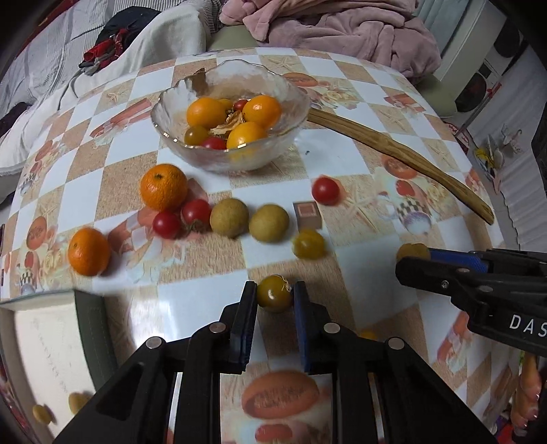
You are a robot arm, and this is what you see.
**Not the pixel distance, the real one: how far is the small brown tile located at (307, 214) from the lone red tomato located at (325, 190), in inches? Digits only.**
1

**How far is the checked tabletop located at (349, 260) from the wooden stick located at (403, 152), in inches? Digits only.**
6

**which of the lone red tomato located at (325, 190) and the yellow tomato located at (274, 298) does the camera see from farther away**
lone red tomato

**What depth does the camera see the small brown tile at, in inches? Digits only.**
6

